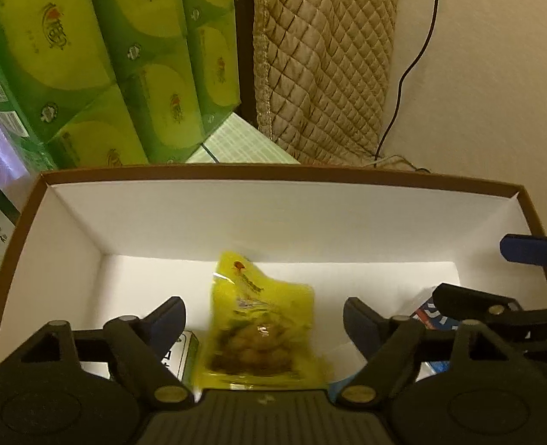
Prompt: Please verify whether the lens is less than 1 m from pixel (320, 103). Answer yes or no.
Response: yes

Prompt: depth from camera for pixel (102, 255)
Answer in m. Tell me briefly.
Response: It's 0.261 m away.

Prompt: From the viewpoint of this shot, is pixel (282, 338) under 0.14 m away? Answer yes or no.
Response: no

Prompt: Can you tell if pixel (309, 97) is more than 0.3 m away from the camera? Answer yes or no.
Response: yes

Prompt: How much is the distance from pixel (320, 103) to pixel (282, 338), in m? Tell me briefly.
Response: Around 0.474 m.

